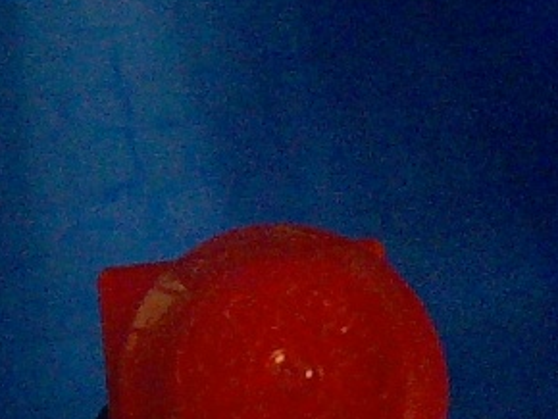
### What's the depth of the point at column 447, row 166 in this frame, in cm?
34.6

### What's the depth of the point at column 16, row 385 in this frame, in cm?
27.2

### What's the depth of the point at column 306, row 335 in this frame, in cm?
7.2

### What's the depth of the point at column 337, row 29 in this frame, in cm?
38.5

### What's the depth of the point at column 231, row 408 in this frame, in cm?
6.8

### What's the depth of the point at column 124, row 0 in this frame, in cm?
38.2

